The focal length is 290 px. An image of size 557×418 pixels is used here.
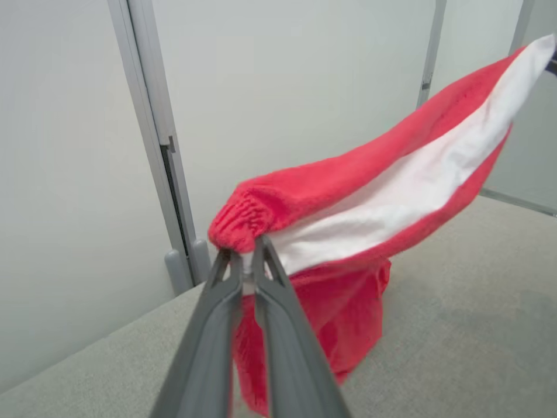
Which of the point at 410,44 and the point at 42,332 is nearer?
the point at 42,332

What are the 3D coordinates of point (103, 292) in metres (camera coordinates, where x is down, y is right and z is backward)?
(0.182, -0.383, -0.587)

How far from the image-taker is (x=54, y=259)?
49.4 centimetres

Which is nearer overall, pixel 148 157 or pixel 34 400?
pixel 34 400

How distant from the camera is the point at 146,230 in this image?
609mm

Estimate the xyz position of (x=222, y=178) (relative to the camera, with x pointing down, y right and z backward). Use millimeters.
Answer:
(-74, -136, -698)

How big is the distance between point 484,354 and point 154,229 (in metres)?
0.594

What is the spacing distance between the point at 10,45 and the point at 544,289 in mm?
755

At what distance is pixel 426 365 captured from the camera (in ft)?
0.851

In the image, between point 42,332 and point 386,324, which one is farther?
point 42,332

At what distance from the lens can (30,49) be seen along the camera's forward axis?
14.85 inches

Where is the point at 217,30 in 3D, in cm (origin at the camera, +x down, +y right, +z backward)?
(-34.6, -11.8, -55.9)

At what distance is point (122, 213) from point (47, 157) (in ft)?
0.542

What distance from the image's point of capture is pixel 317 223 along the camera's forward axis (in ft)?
0.409

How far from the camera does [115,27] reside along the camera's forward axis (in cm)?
44.4

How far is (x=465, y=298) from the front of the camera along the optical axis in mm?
332

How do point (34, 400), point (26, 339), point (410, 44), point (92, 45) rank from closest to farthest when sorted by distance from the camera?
point (34, 400) → point (92, 45) → point (26, 339) → point (410, 44)

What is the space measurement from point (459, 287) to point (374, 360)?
15.5 cm

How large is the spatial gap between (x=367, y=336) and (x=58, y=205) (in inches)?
20.73

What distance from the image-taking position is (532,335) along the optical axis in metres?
0.291

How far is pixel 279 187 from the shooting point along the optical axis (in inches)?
4.63

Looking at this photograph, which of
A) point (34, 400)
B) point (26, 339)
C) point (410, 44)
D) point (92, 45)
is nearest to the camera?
point (34, 400)

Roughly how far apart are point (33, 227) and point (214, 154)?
0.377 meters
